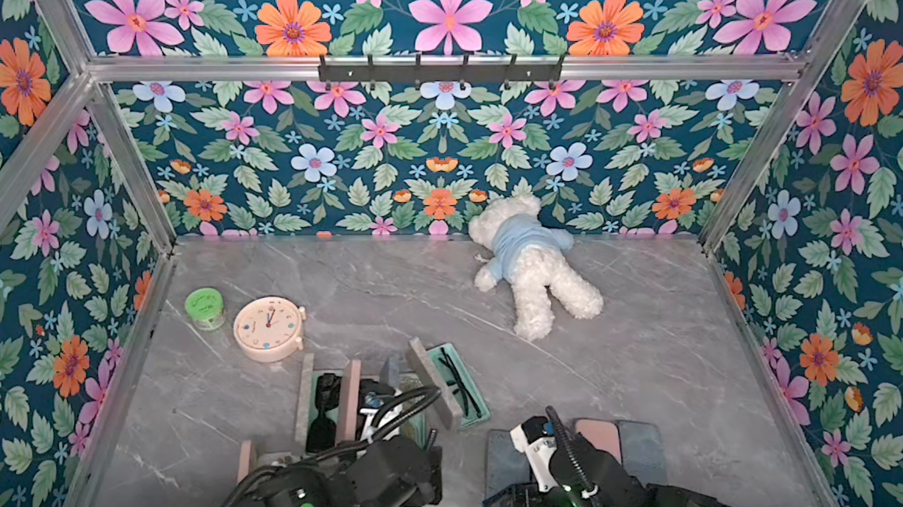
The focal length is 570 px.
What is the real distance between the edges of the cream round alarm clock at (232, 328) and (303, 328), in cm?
13.1
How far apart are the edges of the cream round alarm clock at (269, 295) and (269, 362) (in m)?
0.131
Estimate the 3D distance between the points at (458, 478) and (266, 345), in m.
0.407
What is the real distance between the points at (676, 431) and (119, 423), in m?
0.941
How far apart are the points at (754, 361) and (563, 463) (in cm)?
67.8
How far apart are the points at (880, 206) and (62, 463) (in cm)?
131.4
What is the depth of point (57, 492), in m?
0.910
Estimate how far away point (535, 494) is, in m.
0.693
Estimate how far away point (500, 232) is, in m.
1.123
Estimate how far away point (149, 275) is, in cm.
122.4
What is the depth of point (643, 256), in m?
1.199
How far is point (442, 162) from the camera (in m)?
1.122
